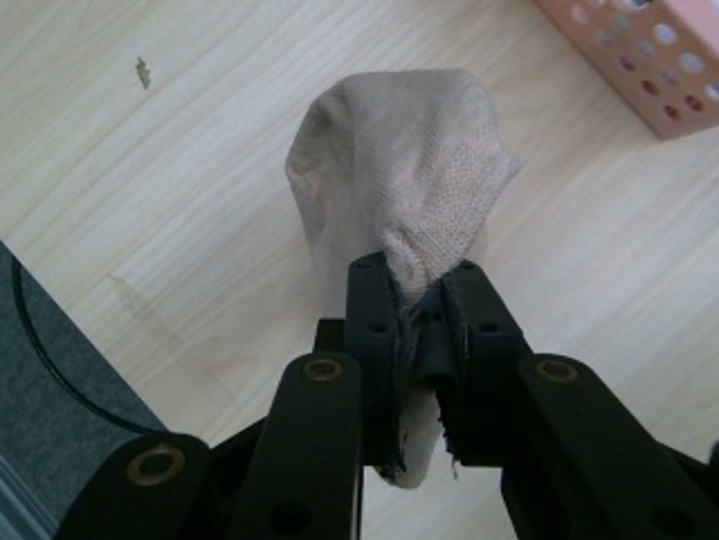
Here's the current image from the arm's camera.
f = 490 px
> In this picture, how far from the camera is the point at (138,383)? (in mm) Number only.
249
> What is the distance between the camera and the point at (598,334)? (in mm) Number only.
240
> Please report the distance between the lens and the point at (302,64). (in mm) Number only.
242
